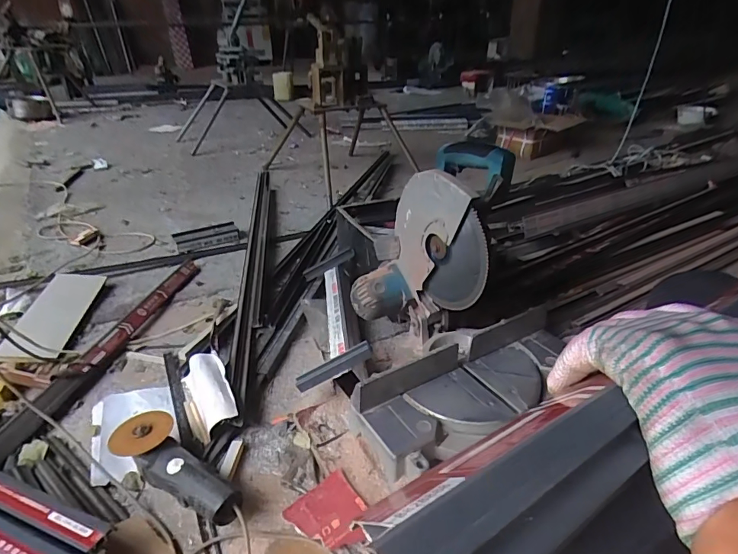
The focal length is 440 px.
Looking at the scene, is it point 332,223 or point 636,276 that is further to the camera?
point 332,223

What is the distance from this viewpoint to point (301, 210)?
6.316ft

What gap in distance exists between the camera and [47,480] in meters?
0.75

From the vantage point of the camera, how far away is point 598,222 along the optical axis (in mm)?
1493

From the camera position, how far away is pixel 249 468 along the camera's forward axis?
803mm

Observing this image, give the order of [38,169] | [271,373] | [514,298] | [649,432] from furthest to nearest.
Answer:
[38,169], [514,298], [271,373], [649,432]

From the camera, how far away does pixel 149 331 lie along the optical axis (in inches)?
45.25

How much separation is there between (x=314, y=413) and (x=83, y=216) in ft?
4.71

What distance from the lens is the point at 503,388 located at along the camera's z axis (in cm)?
82.9

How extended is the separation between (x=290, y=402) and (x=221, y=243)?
818 mm

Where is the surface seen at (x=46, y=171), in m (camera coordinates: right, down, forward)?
(-1.654, -0.542, 2.278)

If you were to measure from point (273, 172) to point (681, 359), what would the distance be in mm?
2360

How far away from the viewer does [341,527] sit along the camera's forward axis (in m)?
0.69

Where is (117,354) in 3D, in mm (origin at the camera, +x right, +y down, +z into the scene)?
(-596, 184, 1053)

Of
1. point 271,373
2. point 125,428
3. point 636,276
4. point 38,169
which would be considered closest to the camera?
point 125,428

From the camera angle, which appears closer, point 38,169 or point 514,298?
point 514,298

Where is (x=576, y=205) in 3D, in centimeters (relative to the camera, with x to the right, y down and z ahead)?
(71.2, -24.4, 152.1)

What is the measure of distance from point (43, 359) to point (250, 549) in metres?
0.70

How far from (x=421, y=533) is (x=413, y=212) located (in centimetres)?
76.9

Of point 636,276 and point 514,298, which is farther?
point 636,276

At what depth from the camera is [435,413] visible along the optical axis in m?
0.78

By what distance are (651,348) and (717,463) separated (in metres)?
0.05

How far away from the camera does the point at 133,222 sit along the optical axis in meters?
1.74
